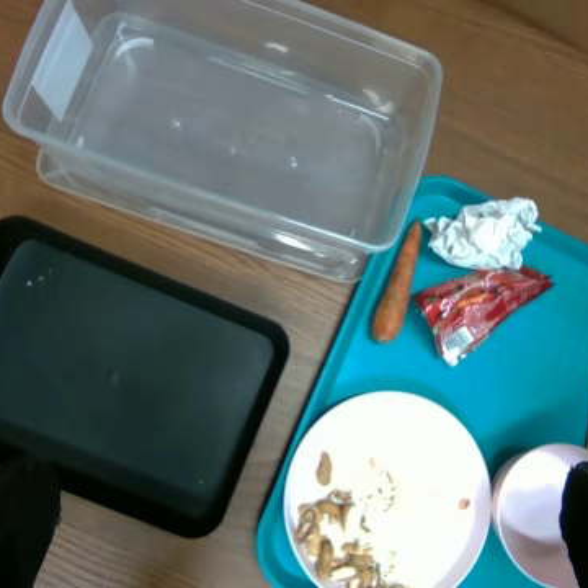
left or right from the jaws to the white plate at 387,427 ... Right.
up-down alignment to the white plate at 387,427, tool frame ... 248 mm down.
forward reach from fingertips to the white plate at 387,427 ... 311 mm.
